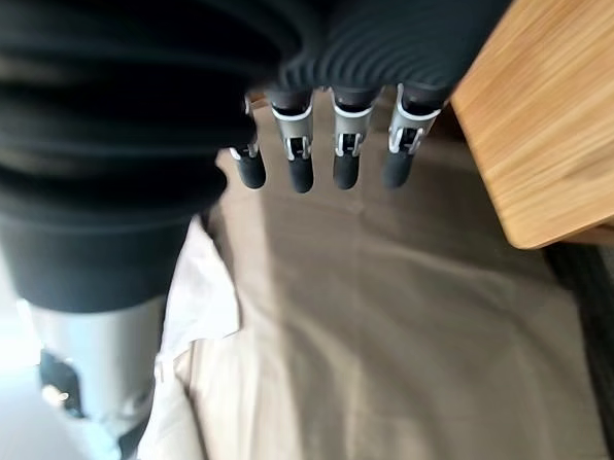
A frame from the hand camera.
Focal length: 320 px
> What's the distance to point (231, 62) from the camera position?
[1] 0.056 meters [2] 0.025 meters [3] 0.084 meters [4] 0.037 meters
[1] 0.056 meters
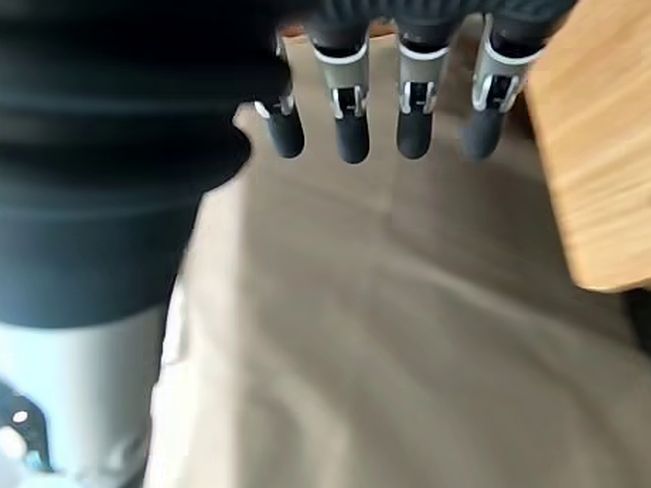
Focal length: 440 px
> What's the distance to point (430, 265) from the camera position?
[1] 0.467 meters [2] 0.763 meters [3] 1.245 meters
[1] 0.467 meters
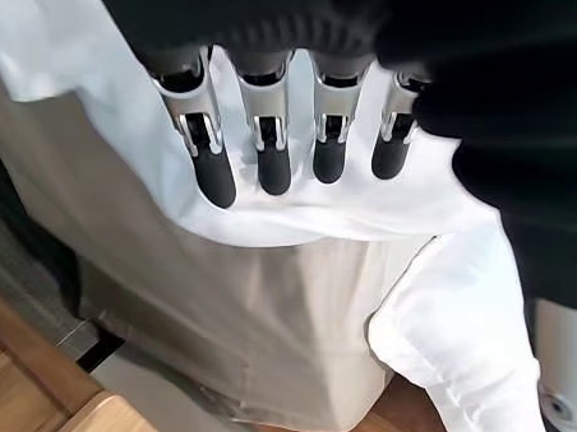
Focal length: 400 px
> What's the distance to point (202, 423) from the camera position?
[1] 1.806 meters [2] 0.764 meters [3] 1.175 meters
[2] 0.764 meters
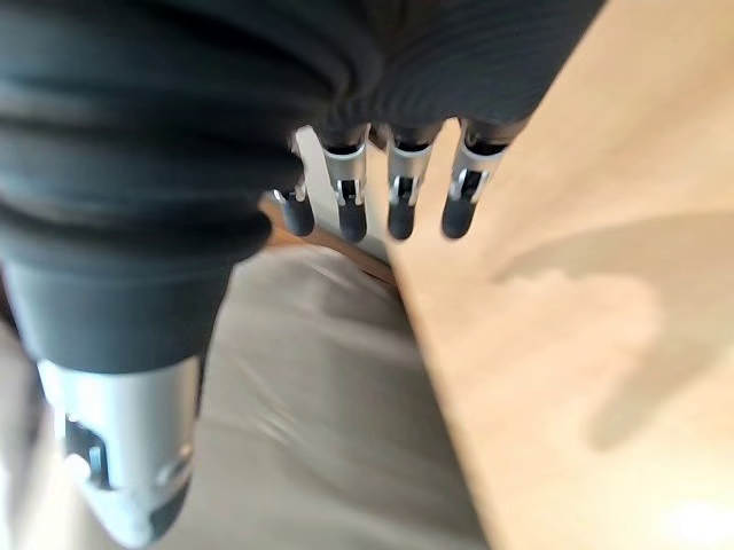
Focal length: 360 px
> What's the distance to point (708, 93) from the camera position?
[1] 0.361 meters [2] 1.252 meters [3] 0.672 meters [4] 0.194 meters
[4] 0.194 meters
